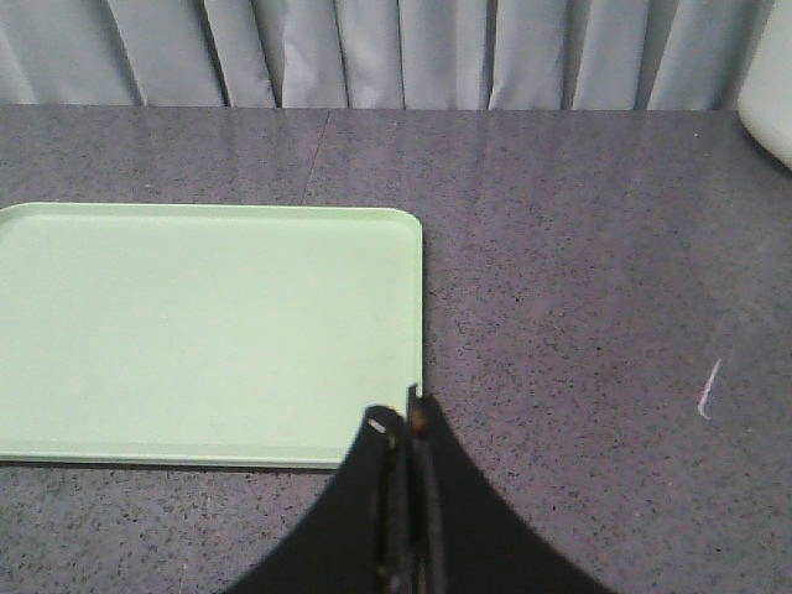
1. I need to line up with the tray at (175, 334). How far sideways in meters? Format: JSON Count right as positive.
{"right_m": -0.154}
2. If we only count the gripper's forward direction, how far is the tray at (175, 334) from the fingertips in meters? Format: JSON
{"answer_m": 0.282}
